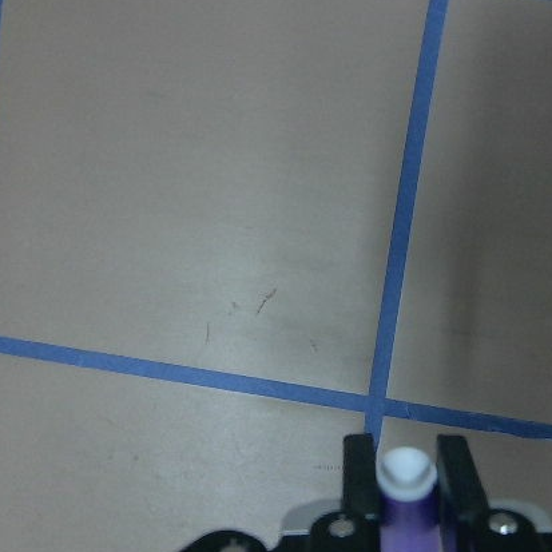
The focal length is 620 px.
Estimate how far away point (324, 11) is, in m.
0.335
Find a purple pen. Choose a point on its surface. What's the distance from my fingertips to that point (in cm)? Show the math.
Where the fingertips would meet: pixel (404, 473), depth ≈ 16.0 cm
Purple pen: pixel (404, 469), depth ≈ 13.8 cm
Ahead = object depth − fingertip depth = 13.8 − 16.0 = -2.2 cm
Right of the fingertips ≈ -0.2 cm
Down from the fingertips ≈ -0.9 cm
Total distance = √(ahead² + right² + down²) = √((-2.2)² + (-0.2)² + (-0.9)²) = 2.4 cm
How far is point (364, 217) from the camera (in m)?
0.345
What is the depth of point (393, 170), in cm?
34.2
